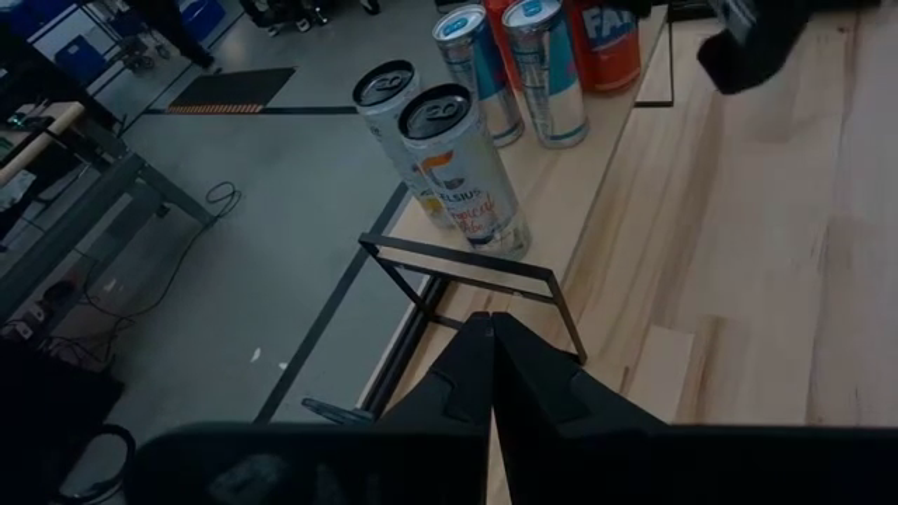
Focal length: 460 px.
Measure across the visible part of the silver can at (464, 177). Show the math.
Actual size ≈ 5.4 cm
Opposite edges: (435, 190), (501, 162)
Size in the image = √((501 - 435)² + (190 - 162)²) = 72 px
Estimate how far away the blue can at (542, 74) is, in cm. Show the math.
Actual size ≈ 4.5 cm
Opposite edges: (523, 80), (574, 65)
Size in the image = √((574 - 523)² + (80 - 65)²) = 53 px
Distance = focal length × actual size / size in the image = 460 × 4.5 / 53 = 39.1 cm
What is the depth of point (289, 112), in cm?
295.8
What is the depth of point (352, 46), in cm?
318.5
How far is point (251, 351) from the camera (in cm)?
185.6
